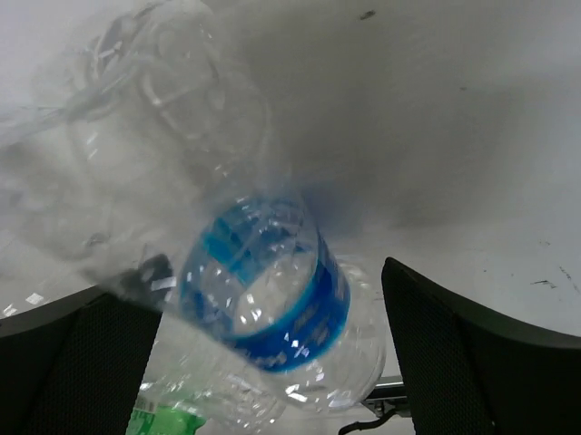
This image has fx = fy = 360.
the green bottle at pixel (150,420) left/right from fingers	13.1 cm to the left
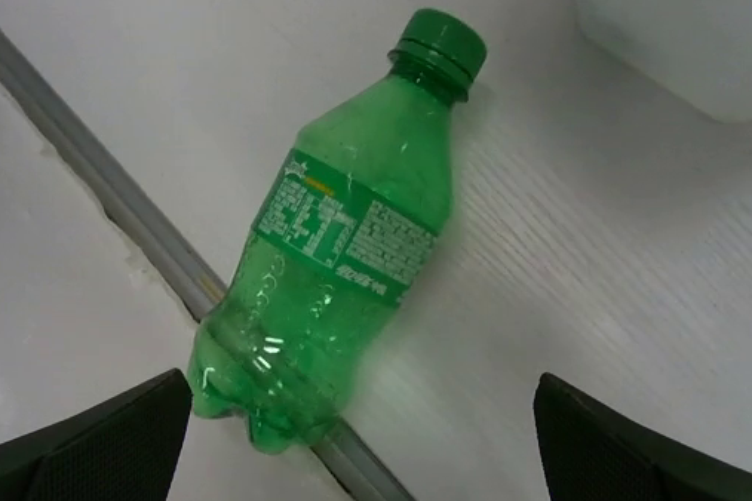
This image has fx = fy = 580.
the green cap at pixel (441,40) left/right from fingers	2.4 cm to the right
